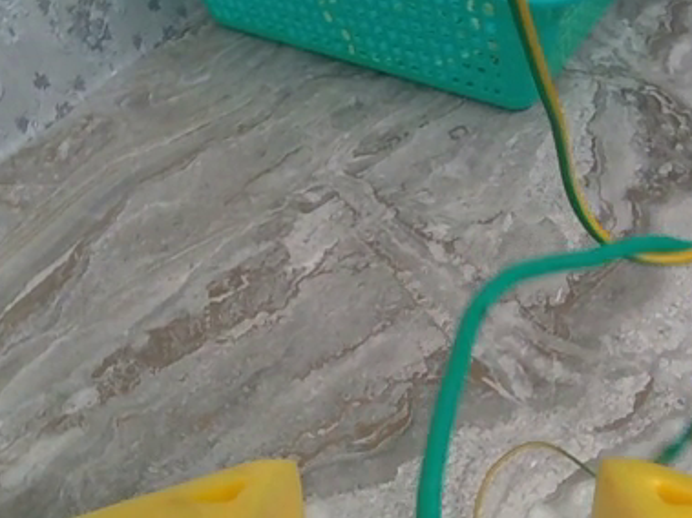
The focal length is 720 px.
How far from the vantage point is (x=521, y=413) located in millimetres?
323

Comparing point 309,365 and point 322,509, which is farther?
point 309,365

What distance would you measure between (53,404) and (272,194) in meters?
0.166

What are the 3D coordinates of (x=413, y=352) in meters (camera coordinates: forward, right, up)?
(0.355, 0.034, -0.046)

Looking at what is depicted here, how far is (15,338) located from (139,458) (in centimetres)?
11.1

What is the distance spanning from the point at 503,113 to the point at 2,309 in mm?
319

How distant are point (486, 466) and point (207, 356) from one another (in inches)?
5.92

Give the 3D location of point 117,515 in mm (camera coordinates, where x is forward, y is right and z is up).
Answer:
(79, -23, -27)

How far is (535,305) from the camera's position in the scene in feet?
1.185

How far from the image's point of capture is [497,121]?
46.2 cm

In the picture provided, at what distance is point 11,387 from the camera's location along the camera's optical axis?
380 millimetres

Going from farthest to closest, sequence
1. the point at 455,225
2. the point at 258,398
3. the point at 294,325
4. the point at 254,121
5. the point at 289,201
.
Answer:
the point at 254,121
the point at 289,201
the point at 455,225
the point at 294,325
the point at 258,398

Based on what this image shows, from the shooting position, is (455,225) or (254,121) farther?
(254,121)

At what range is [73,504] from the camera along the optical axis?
1.091 ft

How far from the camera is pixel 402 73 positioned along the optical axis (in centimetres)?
49.2

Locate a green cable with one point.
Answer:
[461, 372]

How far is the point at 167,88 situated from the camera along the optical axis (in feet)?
1.765

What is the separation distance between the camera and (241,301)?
39.3 cm
